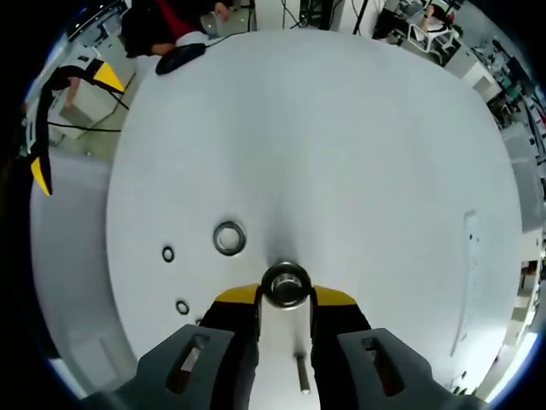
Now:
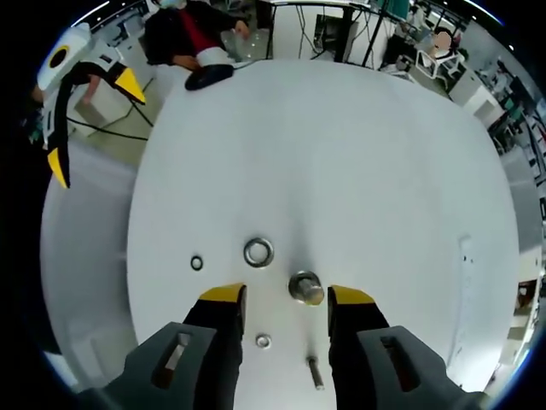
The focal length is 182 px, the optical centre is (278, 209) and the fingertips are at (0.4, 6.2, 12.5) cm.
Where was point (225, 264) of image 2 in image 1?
[196, 253]
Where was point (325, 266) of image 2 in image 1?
[310, 254]
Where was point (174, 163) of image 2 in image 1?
[144, 151]
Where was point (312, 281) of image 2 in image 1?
[292, 276]
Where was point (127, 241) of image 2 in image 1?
[106, 237]
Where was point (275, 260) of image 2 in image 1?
[249, 245]
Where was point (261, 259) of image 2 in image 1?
[232, 245]
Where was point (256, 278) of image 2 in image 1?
[228, 267]
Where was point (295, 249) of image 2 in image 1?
[275, 236]
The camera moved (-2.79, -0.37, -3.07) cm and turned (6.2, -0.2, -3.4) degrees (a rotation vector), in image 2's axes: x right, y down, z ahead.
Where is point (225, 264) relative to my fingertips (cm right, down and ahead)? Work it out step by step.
In image 1: (196, 253)
Lens distortion: too large to triangulate
Estimated depth: about 20.3 cm
Right of the camera: about -6.3 cm
Down from the camera: about 6.6 cm
From the fingertips = (right, down, depth) - fingertips = (-6.3, 6.6, 20.3) - (0.4, 6.2, 12.5) = (-6.7, 0.4, 7.8) cm
Between the fingers? no
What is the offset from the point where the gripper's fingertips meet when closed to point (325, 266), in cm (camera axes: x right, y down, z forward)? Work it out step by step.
In image 1: (310, 254)
Lens distortion: too large to triangulate
Estimated depth: about 20.1 cm
Right of the camera: about 5.5 cm
Down from the camera: about 6.8 cm
From the fingertips = (right, down, depth) - fingertips = (5.5, 6.8, 20.1) - (0.4, 6.2, 12.5) = (5.1, 0.6, 7.6) cm
Between the fingers? no
